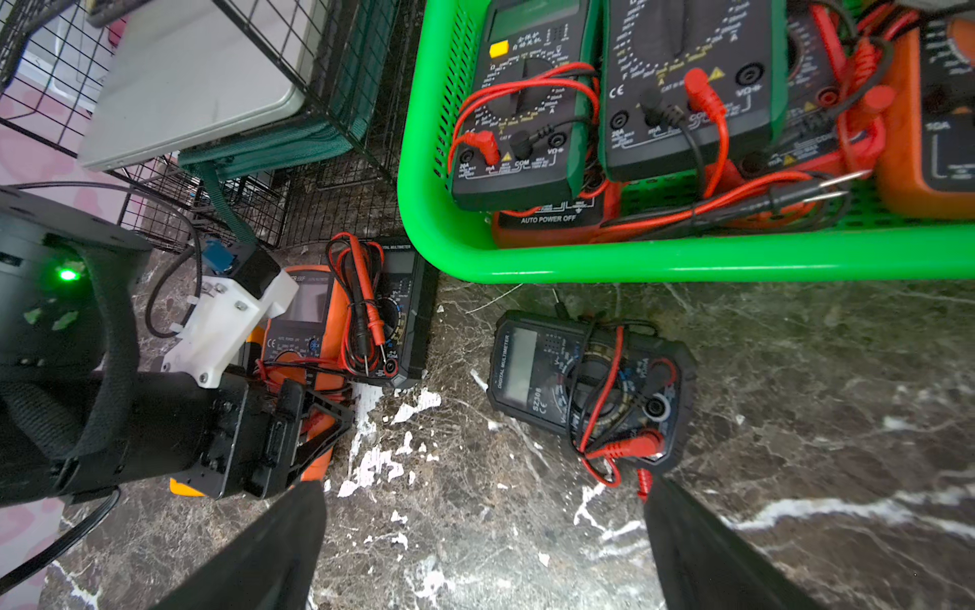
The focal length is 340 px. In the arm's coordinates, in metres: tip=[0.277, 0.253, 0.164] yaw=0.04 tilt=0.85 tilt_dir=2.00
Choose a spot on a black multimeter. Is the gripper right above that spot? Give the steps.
Black multimeter: pixel (585, 391)
Where the gripper would land: (574, 456)
Gap right in the image ≈ 0.015 m
Gap up in the image ≈ 0.034 m
Image right, in the arm's axes = (cos(yaw), sin(yaw)) = (cos(0.04), sin(0.04)) = (0.999, 0.040)
Image up, in the arm's axes = (-sin(yaw), cos(yaw)) = (-0.040, 0.999)
Move = gap right × image right + gap up × image up = 0.015 × (0.999, 0.040) + 0.034 × (-0.040, 0.999) = (0.014, 0.035) m
Target = tip + move = (0.277, 0.253) + (0.014, 0.035) = (0.291, 0.288) m
Length of the move = √(0.014² + 0.035²) = 0.038 m
Lined up (within 0.02 m)? 0.038 ≥ 0.02, so no
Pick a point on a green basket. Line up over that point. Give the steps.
Green basket: pixel (685, 262)
Where the gripper would land: (574, 456)
Gap right in the image ≈ 0.066 m
Gap up in the image ≈ 0.077 m
Image right, in the arm's axes = (cos(yaw), sin(yaw)) = (cos(0.04), sin(0.04)) = (0.999, 0.040)
Image up, in the arm's axes = (-sin(yaw), cos(yaw)) = (-0.040, 0.999)
Move = gap right × image right + gap up × image up = 0.066 × (0.999, 0.040) + 0.077 × (-0.040, 0.999) = (0.063, 0.080) m
Target = tip + move = (0.277, 0.253) + (0.063, 0.080) = (0.340, 0.333) m
Length of the move = √(0.063² + 0.080²) = 0.102 m
Lined up before the move (within 0.02 m)? 0.102 ≥ 0.02, so no
